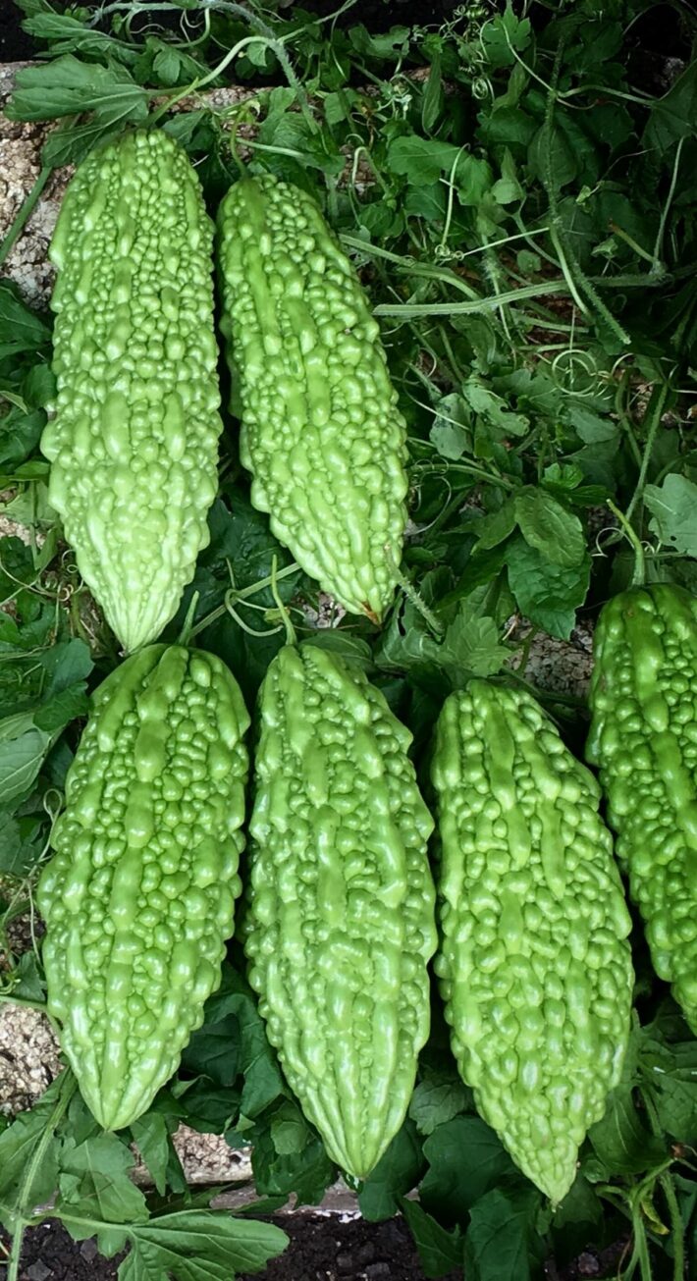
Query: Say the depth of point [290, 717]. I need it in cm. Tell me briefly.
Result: 73.3 cm or so.
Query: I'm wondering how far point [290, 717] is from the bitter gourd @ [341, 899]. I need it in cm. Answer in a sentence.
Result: I'd say 8.7 cm.
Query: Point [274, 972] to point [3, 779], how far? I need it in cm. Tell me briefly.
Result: Roughly 16.1 cm in a straight line.
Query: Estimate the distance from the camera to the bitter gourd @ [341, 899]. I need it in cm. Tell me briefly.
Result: 70.5 cm from the camera.
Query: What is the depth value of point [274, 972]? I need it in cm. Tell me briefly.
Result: Estimated at 71.9 cm.
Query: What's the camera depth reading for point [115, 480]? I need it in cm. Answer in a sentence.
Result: I'd estimate 72.4 cm.
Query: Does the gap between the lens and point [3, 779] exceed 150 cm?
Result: nope
